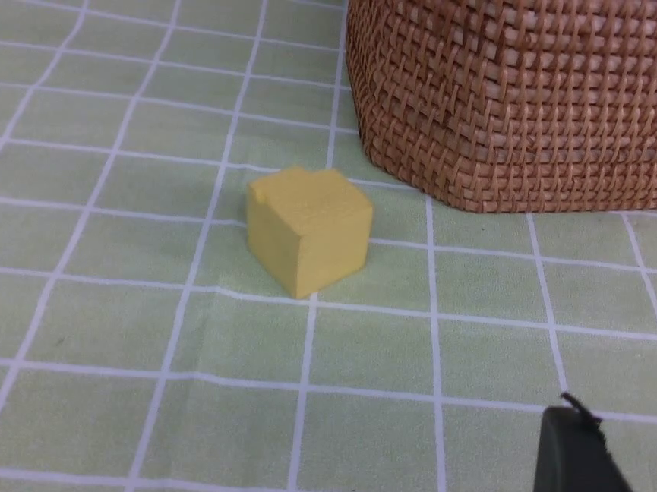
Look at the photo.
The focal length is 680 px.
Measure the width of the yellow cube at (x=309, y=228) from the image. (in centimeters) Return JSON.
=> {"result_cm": 5.0}
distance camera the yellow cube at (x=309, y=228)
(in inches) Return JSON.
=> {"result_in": 9.7}
